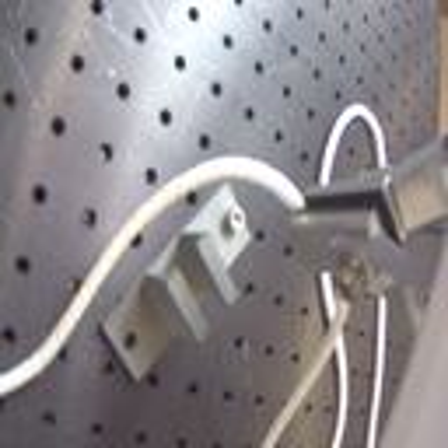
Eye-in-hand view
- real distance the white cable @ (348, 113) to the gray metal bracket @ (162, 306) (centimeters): 17.9
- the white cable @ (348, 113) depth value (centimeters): 26.3
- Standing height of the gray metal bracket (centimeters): 2.9
